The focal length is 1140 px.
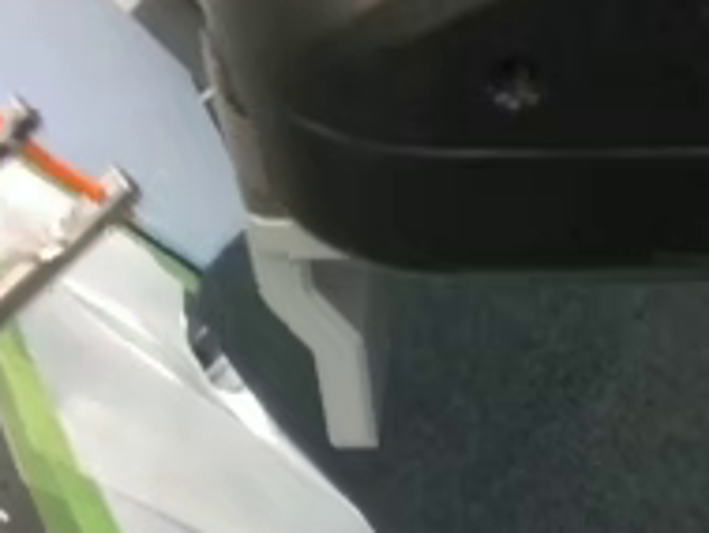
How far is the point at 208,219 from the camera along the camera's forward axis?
46.34 inches

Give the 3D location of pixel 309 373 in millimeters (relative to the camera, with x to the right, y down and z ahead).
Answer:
(-37, 87, 936)

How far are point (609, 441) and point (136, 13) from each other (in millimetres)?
1082

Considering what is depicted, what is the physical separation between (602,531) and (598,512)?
0.016 metres

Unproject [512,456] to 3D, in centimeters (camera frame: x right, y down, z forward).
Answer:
(11.7, 14.2, 84.0)

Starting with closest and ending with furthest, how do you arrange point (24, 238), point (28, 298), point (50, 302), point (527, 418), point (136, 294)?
point (28, 298) < point (50, 302) < point (24, 238) < point (527, 418) < point (136, 294)

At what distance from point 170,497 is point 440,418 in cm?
32.2

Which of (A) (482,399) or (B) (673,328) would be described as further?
(A) (482,399)

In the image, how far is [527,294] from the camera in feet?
2.899

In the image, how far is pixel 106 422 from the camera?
626 millimetres

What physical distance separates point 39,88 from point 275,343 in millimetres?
317

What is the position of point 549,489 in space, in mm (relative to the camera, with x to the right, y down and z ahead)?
(140, 161, 806)

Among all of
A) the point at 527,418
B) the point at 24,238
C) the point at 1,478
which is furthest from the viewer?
the point at 527,418

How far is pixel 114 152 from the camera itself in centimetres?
110.2

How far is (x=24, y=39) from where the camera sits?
112.1 centimetres

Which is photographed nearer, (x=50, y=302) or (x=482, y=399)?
(x=50, y=302)

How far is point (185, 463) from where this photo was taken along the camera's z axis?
674mm

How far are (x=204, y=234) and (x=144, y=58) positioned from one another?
353 millimetres

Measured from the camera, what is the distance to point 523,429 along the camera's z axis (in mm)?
845

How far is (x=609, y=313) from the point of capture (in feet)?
2.780

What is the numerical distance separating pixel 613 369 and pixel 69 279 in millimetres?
386

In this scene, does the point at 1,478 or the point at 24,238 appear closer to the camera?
the point at 1,478

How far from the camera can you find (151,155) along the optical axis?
1184mm
